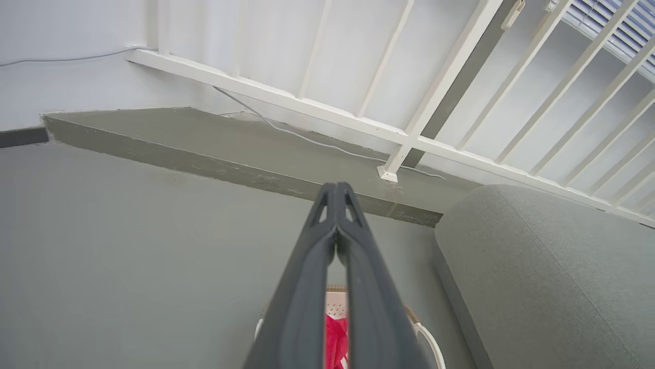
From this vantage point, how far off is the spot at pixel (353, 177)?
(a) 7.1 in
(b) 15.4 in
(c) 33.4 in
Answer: c
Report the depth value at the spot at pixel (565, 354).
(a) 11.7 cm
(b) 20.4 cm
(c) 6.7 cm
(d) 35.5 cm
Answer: d
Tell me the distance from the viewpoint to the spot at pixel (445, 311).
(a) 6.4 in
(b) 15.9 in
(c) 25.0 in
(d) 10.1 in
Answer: c
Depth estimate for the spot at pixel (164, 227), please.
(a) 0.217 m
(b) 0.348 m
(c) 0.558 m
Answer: c
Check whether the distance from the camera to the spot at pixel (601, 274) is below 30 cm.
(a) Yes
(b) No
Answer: b
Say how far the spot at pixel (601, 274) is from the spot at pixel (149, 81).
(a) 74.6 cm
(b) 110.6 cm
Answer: b
